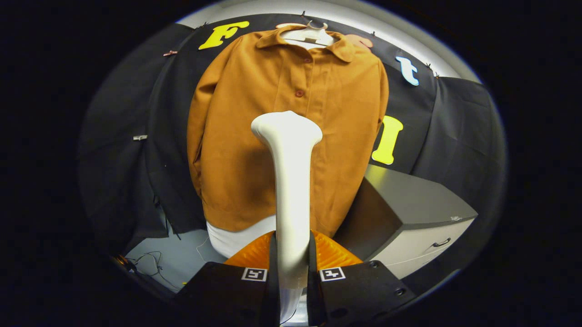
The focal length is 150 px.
[INFO] camera depth of the smooth white plastic garment steamer near (291, 181): 12.5 cm
[INFO] viewer distance to the spot at pixel (187, 257): 82.0 cm
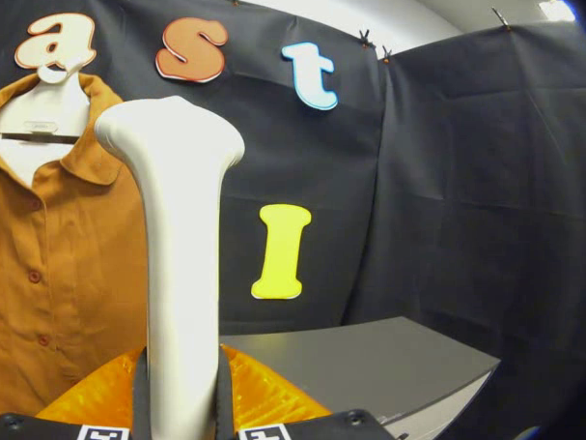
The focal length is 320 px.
[INFO] camera depth of the spot at pixel (37, 334): 25.5 cm
[INFO] viewer distance to the garment steamer near (179, 241): 11.5 cm
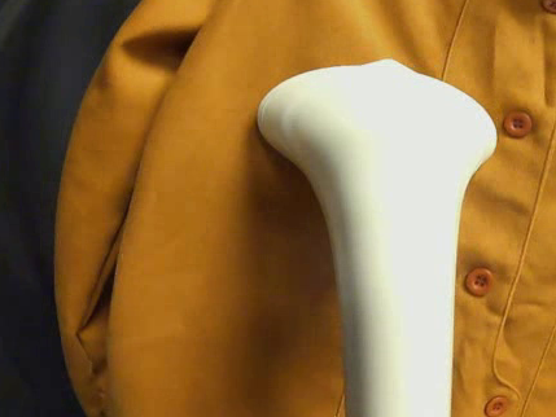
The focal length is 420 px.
[INFO] camera depth of the brown button-front shirt near (213, 246): 20.8 cm
[INFO] viewer distance to the white garment steamer near (394, 311): 11.0 cm
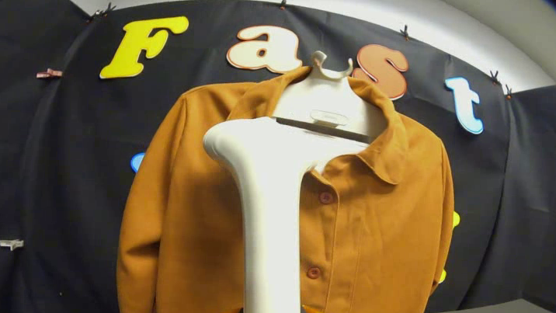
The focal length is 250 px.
[INFO] camera depth of the white garment steamer near (269, 238): 11.5 cm
[INFO] viewer distance to the orange-brown jacket near (369, 238): 27.0 cm
